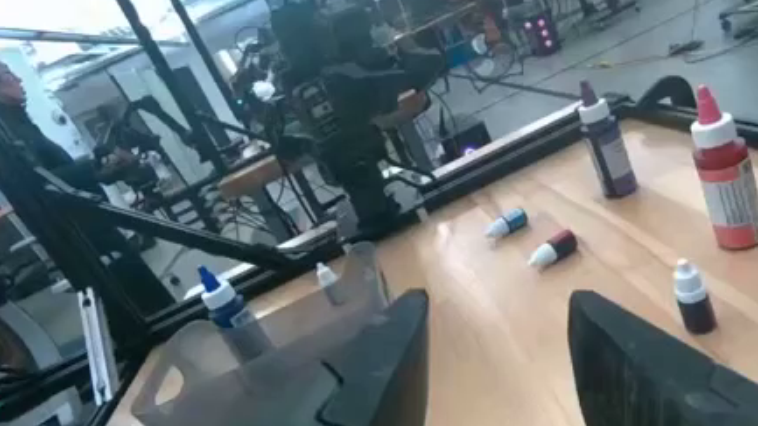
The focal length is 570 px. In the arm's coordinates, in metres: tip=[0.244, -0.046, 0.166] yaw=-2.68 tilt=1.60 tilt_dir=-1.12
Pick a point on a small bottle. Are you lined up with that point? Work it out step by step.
Small bottle: at (723, 165)
Where the gripper would land if lowered vertically: below the image
Offset right in the image ≈ 0.146 m
Offset up in the image ≈ 0.277 m
Image right, in the arm's axes = (cos(yaw), sin(yaw)) = (cos(-2.68), sin(-2.68)) = (-0.895, -0.445)
Image up, in the arm's axes = (-sin(yaw), cos(yaw)) = (0.445, -0.895)
Move = offset right × image right + offset up × image up = 0.146 × (-0.895, -0.445) + 0.277 × (0.445, -0.895) = (-0.007, -0.313) m
Target = tip + move = (0.244, -0.046) + (-0.007, -0.313) = (0.237, -0.359) m
Length of the move = √((-0.007)² + (-0.313)²) = 0.313 m
Lined up (within 0.02 m)? 0.313 ≥ 0.02, so no
